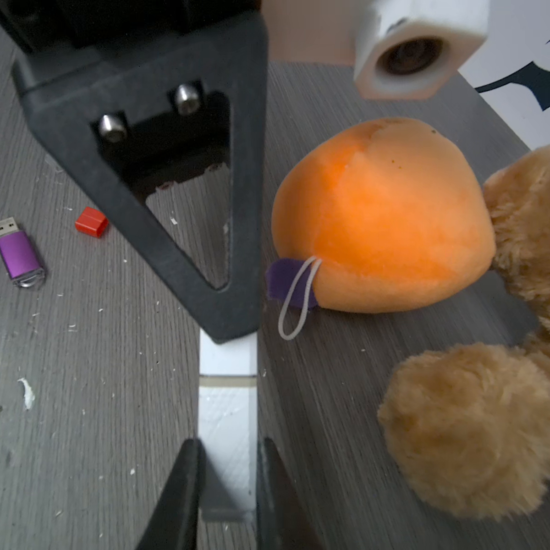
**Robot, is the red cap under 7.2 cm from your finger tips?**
no

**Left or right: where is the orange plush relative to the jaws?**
right

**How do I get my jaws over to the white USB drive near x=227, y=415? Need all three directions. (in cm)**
0.2 to the left / 1.4 up / 0.1 forward

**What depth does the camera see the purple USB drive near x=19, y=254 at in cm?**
18.9

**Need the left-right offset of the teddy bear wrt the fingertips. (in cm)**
19.1 to the right

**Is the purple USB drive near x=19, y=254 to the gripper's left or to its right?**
left

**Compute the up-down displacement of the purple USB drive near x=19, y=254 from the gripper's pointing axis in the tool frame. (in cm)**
1.5 up

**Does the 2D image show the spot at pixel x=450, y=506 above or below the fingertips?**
below

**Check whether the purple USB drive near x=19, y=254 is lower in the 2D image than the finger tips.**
no

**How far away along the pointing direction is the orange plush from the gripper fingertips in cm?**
7.9

